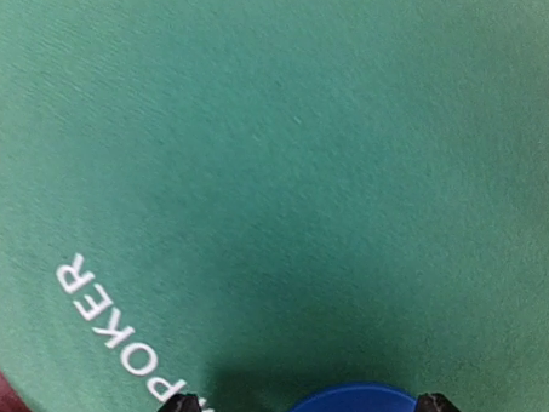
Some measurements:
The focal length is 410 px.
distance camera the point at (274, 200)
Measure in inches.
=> 3.9 inches
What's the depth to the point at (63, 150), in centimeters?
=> 10.0 centimeters
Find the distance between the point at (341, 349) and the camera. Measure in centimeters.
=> 10.1 centimeters
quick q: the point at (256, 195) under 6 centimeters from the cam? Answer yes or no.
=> no
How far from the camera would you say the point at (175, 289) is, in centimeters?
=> 10.2 centimeters
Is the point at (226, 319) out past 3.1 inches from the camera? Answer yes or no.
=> yes
